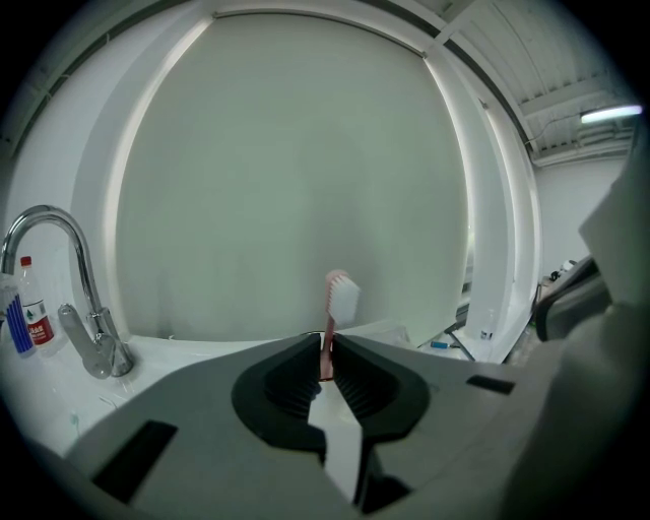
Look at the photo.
**Work out how far the spot at 238,317 is from the camera's viewpoint.**
approx. 14.4 inches

**Give the depth of the spot at 264,281 relative to the camera.**
approx. 15.1 inches

**Need the farther of the spot at 214,344 and the spot at 291,132 from the camera.**
the spot at 291,132

